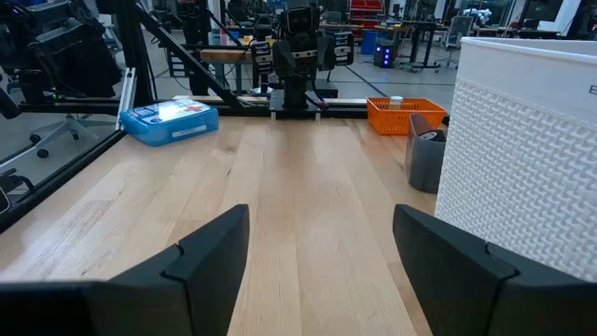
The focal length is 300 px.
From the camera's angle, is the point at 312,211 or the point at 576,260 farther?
the point at 312,211

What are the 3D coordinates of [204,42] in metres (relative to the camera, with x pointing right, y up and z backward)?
(-0.618, 0.824, -2.008)

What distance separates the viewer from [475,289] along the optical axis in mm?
66

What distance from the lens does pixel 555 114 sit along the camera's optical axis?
137mm

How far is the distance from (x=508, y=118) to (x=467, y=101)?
0.035 metres

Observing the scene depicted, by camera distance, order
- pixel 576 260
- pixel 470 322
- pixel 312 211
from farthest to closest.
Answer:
pixel 312 211 → pixel 576 260 → pixel 470 322

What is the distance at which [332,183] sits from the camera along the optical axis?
0.463 m

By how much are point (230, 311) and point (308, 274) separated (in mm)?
225

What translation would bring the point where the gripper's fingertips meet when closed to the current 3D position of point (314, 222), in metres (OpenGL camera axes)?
(0.011, -0.051, -0.264)

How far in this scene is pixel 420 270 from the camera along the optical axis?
89 millimetres

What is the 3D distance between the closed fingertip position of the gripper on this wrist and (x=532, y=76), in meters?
0.124

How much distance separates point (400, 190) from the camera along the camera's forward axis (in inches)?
17.73

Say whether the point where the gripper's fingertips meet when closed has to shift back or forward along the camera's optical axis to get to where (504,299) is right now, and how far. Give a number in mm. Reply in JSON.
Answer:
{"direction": "back", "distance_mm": 50}

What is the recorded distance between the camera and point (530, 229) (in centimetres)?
16.9

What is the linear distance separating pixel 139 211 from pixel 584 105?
414 mm

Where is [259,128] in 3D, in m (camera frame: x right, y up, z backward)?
(-0.083, 0.084, -0.670)

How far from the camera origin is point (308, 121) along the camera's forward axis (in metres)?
0.723

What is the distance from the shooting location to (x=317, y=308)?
0.264m

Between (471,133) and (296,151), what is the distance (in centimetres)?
38.3

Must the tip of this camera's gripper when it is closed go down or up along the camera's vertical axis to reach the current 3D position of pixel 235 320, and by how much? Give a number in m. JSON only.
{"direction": "down", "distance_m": 0.110}

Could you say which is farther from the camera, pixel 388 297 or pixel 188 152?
pixel 188 152

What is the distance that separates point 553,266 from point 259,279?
0.223m

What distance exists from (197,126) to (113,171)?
18.3 cm

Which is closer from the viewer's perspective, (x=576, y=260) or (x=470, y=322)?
(x=470, y=322)

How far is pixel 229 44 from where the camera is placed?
215.0cm

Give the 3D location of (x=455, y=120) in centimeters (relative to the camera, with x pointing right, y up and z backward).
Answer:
(11.2, 3.2, -21.4)

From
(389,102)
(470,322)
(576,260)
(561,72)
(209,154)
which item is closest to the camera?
(470,322)
